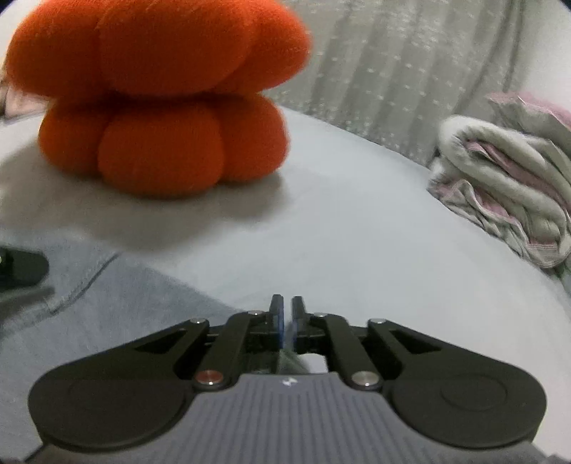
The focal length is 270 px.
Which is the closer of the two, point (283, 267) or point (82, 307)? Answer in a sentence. Measured from the camera, the closer of point (283, 267) and point (82, 307) is point (82, 307).
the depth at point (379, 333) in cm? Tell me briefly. Point (379, 333) lies at roughly 7.9 cm from the camera.
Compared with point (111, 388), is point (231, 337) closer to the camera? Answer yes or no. No.
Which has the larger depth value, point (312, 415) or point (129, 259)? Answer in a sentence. In terms of distance to the camera, between point (312, 415) and point (129, 259) the larger belongs to point (129, 259).
